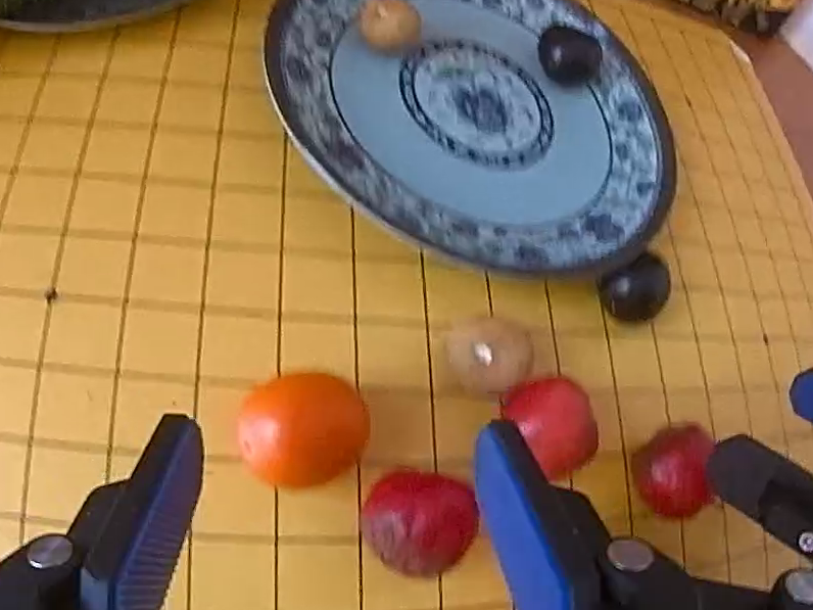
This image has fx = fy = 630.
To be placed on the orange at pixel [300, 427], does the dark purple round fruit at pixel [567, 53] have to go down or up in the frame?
down
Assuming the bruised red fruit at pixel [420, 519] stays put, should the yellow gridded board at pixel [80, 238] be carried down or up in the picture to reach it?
down
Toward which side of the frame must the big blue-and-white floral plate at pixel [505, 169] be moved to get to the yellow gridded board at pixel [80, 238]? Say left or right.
left
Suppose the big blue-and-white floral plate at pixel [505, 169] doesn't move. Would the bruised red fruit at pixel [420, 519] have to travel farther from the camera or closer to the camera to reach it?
farther
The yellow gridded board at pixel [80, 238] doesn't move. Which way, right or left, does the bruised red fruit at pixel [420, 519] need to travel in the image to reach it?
left
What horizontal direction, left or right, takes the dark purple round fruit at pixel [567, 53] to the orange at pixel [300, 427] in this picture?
left
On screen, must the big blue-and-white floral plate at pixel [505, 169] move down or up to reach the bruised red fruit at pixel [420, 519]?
down
